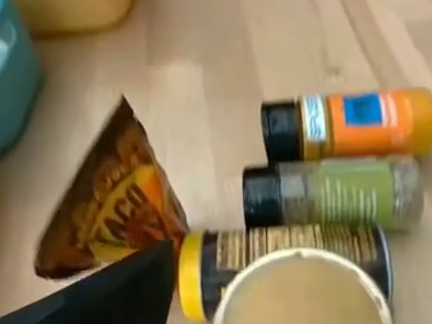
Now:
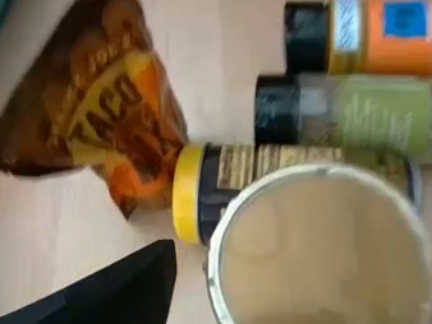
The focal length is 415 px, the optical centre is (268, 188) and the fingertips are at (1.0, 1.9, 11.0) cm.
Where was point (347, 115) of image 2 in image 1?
[322, 196]
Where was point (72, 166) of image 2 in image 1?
[93, 265]
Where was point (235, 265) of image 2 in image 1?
out of view
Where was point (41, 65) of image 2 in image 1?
[72, 190]
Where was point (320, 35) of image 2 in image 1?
[292, 129]
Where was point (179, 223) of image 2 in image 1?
[186, 303]
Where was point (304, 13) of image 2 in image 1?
[278, 112]
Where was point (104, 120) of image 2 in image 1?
[118, 223]
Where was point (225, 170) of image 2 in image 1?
[222, 253]
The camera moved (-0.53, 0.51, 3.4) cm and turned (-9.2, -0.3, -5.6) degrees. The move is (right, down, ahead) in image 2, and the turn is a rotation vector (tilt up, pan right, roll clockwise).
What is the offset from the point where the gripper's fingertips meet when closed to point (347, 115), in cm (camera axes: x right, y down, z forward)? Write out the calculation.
Match in image 1: (322, 196)
Lens distortion: small
With the camera's turn undone = (322, 196) rotated by (9.2, 0.3, 5.6) degrees = (327, 134)
Parallax in x = 327 - 347 = -20 px
Pixels from centre = 327 - 268 = 59 px
Depth = (focal length × move right - pixels from centre × move ahead) / parallax = (415 × (-0.53) - 59 × 3.4) / (-20) = (-219.95 - 200.6) / (-20) = -420.55 / (-20) = 21.0 cm
Right of the camera = (x - centre x) × depth / focal length = (347 - 268) × 21.0 / 415 = 4.0 cm
Down from the camera = (y - centre y) × depth / focal length = (115 - 188) × 21.0 / 415 = -3.7 cm
From the fingertips = (right, down, depth) - fingertips = (4.0, -3.7, 21.0) - (1.0, 1.9, 11.0) = (3.0, -5.6, 10.0) cm
Would closing now pinch that exact spot? no
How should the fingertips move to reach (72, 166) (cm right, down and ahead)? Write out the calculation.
Match in image 1: (93, 265)
Lens distortion: small
With the camera's turn undone = (93, 265) rotated by (9.2, 0.3, 5.6) degrees = (95, 181)
Parallax in x = 95 - 72 = 23 px
Pixels from centre = 95 - 268 = -173 px
Depth = (focal length × move right - pixels from centre × move ahead) / parallax = (415 × (-0.53) - (-173) × 3.4) / 23 = (-219.95 - (-588.2)) / 23 = 368.25 / 23 = 16.0 cm
Right of the camera = (x - centre x) × depth / focal length = (72 - 268) × 16.0 / 415 = -7.6 cm
Down from the camera = (y - centre y) × depth / focal length = (166 - 188) × 16.0 / 415 = -0.8 cm
From the fingertips = (right, down, depth) - fingertips = (-7.6, -0.8, 16.0) - (1.0, 1.9, 11.0) = (-8.6, -2.7, 5.0) cm
Would closing now pinch that exact spot? no
